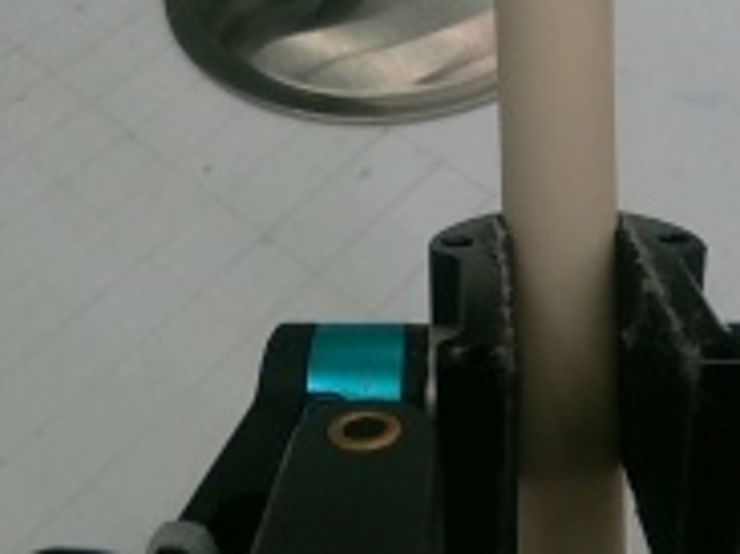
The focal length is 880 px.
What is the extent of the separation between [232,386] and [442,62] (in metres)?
0.11

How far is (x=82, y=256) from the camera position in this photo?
0.24 metres

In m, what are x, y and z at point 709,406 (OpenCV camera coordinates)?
(0.029, 0.011, 0.072)

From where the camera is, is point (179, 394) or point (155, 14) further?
point (155, 14)

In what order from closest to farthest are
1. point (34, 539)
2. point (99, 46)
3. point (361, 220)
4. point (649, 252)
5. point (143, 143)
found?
1. point (649, 252)
2. point (34, 539)
3. point (361, 220)
4. point (143, 143)
5. point (99, 46)

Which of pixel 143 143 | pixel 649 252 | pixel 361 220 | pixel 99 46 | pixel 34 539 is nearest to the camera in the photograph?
pixel 649 252

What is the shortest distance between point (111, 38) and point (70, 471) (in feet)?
0.47

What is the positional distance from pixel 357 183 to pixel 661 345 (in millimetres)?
167

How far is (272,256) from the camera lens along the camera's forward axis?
0.23 m

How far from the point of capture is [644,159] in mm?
234

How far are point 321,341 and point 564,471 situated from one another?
0.108 ft

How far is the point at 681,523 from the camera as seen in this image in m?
0.07

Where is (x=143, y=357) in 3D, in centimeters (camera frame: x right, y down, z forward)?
(-5.4, 1.9, 22.0)

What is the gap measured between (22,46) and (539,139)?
238mm

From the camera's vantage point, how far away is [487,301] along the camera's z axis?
8.5cm

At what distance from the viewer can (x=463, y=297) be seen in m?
0.09

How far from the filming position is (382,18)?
0.871ft

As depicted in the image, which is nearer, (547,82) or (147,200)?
(547,82)

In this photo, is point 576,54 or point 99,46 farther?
point 99,46

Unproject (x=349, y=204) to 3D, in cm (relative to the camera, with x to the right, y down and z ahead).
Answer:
(-0.5, -2.0, 23.8)

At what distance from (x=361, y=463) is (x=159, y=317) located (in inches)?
6.63

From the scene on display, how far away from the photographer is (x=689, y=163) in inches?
9.10

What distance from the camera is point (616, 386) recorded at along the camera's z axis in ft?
0.32
